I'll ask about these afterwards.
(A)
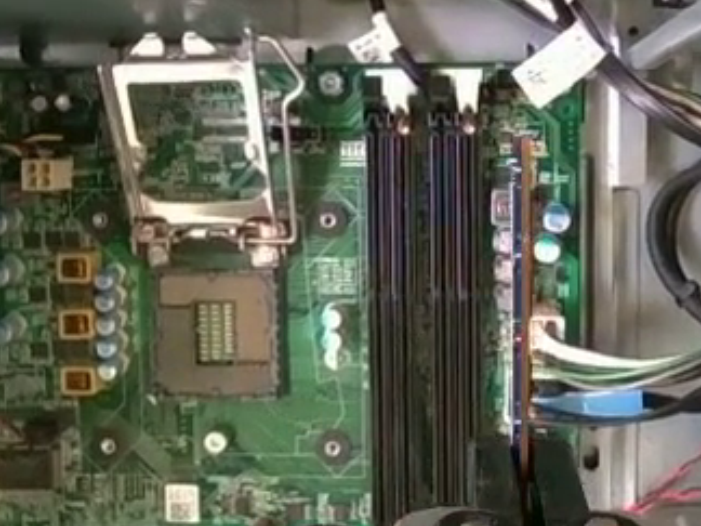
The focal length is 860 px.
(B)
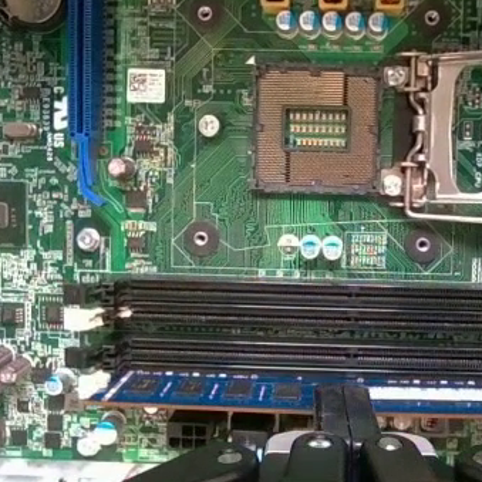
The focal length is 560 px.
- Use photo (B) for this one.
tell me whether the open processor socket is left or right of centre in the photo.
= right
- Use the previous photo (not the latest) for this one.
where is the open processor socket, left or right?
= left
